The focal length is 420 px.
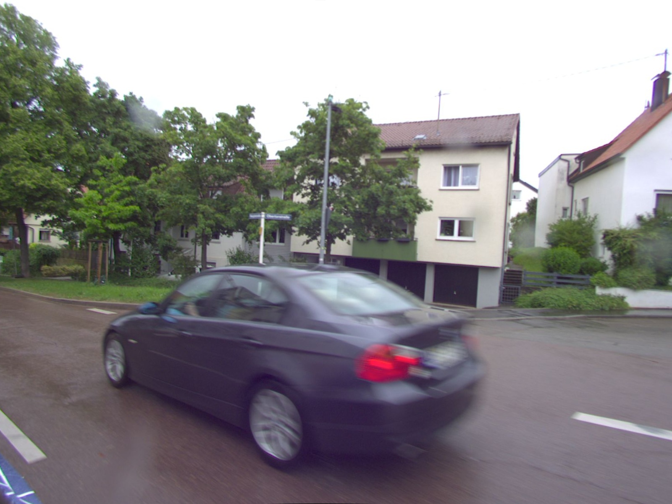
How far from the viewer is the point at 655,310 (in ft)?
62.9

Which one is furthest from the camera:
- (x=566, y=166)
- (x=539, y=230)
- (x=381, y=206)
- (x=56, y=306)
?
(x=539, y=230)

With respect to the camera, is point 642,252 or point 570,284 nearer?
point 642,252

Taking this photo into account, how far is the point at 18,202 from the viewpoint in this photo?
19272 mm

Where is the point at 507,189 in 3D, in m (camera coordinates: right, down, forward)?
(8.83, -3.14, 21.87)

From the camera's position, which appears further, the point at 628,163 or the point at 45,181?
the point at 628,163

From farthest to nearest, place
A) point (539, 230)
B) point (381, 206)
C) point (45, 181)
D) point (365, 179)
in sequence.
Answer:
point (539, 230) > point (45, 181) > point (365, 179) > point (381, 206)

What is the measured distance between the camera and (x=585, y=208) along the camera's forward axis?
26.9m

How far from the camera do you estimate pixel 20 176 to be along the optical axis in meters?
18.6

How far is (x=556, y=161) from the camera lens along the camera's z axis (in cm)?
2944

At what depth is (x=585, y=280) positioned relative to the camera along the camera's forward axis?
21168 mm

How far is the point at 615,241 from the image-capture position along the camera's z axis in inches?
800

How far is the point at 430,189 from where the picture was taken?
22.9m

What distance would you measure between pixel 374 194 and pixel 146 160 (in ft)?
49.2

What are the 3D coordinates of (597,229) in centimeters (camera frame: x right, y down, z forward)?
(1475, -122, 2409)

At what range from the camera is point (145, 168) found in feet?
80.1

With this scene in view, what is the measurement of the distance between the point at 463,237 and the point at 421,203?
19.4ft

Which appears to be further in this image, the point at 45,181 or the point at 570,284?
the point at 570,284

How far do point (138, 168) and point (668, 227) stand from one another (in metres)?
29.4

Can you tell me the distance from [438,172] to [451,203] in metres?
1.76

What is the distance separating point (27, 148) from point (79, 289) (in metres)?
9.50

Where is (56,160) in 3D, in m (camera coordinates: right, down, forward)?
(-14.22, -4.54, 20.87)

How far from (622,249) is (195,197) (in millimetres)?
19639
